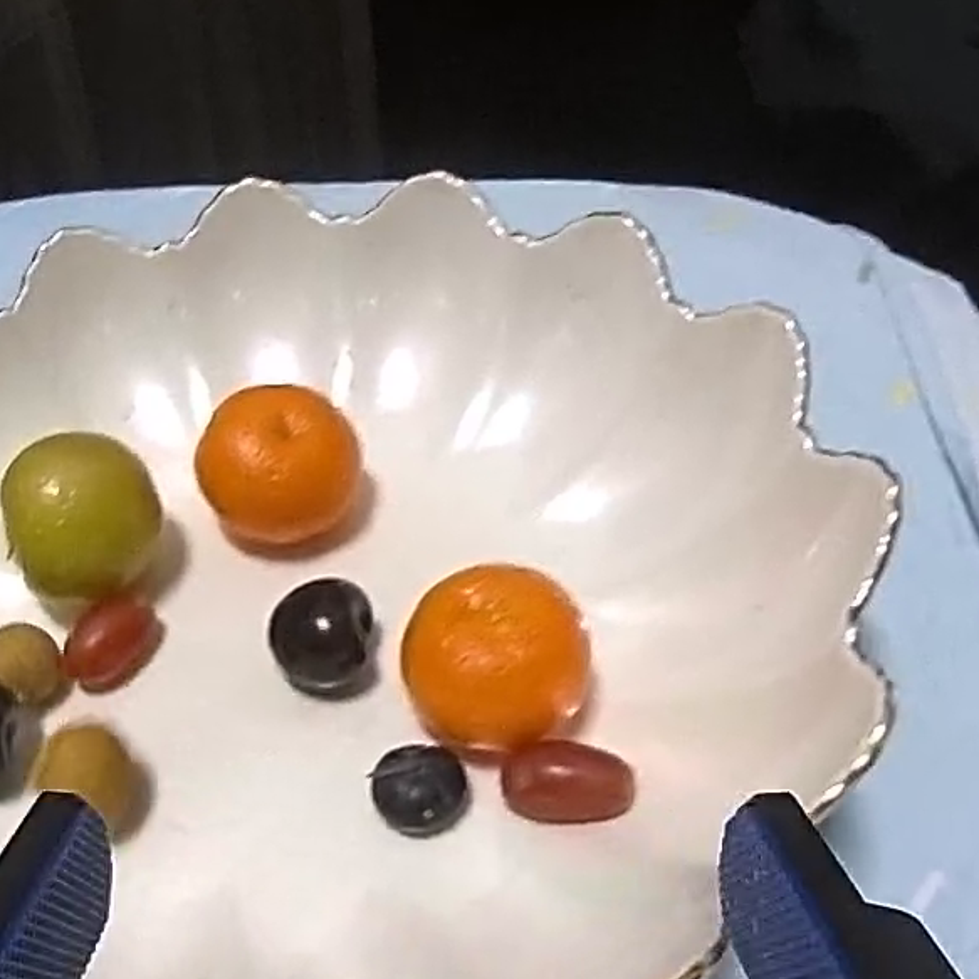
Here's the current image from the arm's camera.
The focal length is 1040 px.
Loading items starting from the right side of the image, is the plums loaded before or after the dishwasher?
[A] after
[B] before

[A] after

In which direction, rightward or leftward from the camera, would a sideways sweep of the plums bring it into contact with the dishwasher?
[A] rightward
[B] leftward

[A] rightward

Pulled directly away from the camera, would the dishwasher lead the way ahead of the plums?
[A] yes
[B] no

[A] yes

